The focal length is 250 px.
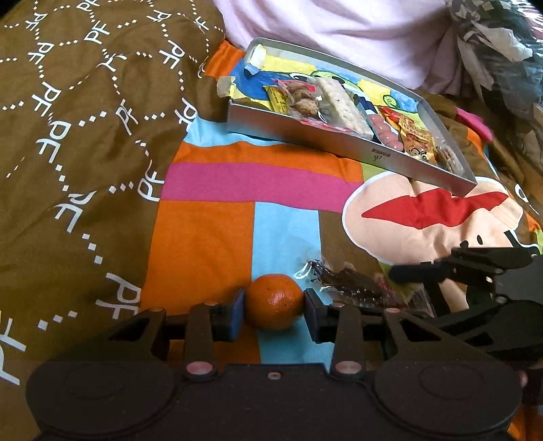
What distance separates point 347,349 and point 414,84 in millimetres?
620

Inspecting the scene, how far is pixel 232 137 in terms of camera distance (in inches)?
9.56

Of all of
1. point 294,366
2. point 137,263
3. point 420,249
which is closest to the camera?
point 294,366

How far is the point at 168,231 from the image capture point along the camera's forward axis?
167 millimetres

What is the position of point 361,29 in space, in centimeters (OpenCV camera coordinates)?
(18.0, -42.1, 37.0)

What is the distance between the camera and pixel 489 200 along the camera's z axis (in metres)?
0.277

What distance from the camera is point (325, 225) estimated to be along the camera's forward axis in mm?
224

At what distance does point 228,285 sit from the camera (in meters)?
0.162

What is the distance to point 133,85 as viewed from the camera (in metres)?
0.175

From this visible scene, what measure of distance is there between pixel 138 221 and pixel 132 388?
0.429 ft

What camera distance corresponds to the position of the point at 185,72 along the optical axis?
0.217m

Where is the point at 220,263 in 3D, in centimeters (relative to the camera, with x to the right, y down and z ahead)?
(-3.6, 2.0, 16.9)

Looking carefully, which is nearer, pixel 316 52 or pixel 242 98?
pixel 242 98

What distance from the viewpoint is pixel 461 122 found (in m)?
0.365

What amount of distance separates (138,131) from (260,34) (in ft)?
1.139

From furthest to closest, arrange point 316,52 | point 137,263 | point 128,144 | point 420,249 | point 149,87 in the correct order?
point 316,52, point 420,249, point 149,87, point 128,144, point 137,263

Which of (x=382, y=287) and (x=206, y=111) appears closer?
(x=382, y=287)

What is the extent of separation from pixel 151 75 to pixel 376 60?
465mm

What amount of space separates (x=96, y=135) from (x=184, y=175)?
0.081m

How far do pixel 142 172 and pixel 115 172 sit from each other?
0.087ft

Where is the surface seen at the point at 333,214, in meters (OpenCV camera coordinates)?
(0.055, -0.018, 0.235)

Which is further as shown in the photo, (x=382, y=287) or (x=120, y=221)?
(x=382, y=287)

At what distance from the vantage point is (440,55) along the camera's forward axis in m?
0.429
